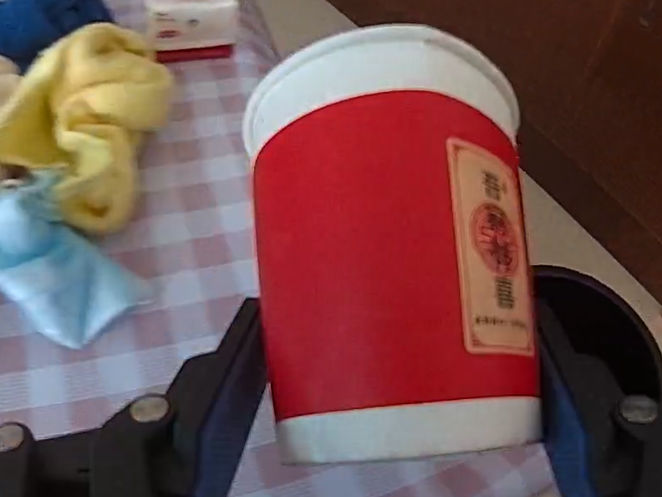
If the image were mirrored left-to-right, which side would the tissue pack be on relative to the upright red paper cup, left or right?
right
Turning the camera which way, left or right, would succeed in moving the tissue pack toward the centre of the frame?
left
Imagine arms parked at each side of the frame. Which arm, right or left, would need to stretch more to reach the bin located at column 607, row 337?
left
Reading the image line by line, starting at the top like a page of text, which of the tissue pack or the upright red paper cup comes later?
the upright red paper cup
